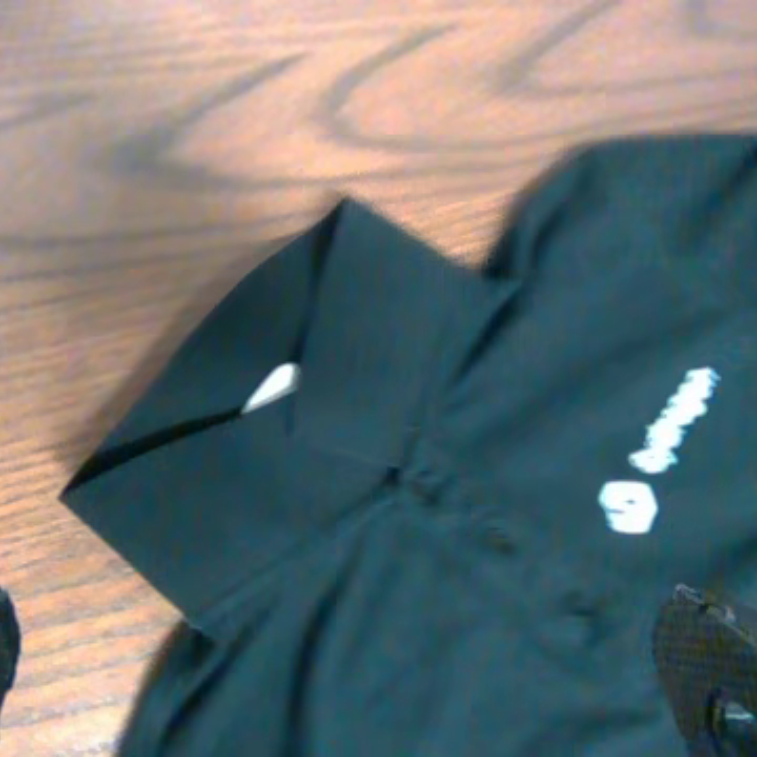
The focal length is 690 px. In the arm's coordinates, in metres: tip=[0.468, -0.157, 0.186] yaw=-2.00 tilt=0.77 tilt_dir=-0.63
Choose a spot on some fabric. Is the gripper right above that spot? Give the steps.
Fabric: at (371, 526)
Going straight down, the gripper lands at: (246, 599)
Offset right in the image ≈ 0.051 m
Offset up in the image ≈ 0.030 m
Image right, in the arm's axes = (cos(yaw), sin(yaw)) = (cos(-2.00), sin(-2.00)) = (-0.416, -0.909)
Image up, in the arm's axes = (-sin(yaw), cos(yaw)) = (0.909, -0.416)
Move = offset right × image right + offset up × image up = 0.051 × (-0.416, -0.909) + 0.030 × (0.909, -0.416) = (0.006, -0.059) m
New position = tip + move = (0.468, -0.157) + (0.006, -0.059) = (0.474, -0.216) m
Distance to move = √(0.006² + (-0.059)²) = 0.059 m
Lined up (within 0.02 m)? 0.059 ≥ 0.02, so no
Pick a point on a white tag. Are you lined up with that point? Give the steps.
White tag: at (282, 381)
Going straight down, the gripper lands at: (246, 599)
Offset right in the image ≈ 0.011 m
Offset up in the image ≈ 0.091 m
Image right, in the arm's axes = (cos(yaw), sin(yaw)) = (cos(-2.00), sin(-2.00)) = (-0.416, -0.909)
Image up, in the arm's axes = (-sin(yaw), cos(yaw)) = (0.909, -0.416)
Move = offset right × image right + offset up × image up = 0.011 × (-0.416, -0.909) + 0.091 × (0.909, -0.416) = (0.078, -0.048) m
New position = tip + move = (0.468, -0.157) + (0.078, -0.048) = (0.546, -0.205) m
Distance to move = √(0.078² + (-0.048)²) = 0.092 m
Lined up (within 0.02 m)? 0.092 ≥ 0.02, so no
